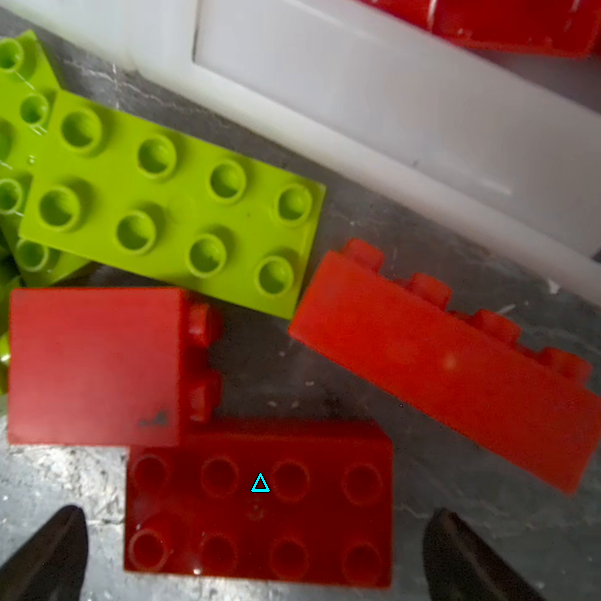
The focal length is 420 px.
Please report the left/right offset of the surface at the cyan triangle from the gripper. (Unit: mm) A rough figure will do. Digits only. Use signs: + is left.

-1

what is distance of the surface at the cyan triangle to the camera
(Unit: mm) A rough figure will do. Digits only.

96

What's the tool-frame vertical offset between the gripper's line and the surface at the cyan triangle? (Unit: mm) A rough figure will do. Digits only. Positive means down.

-7

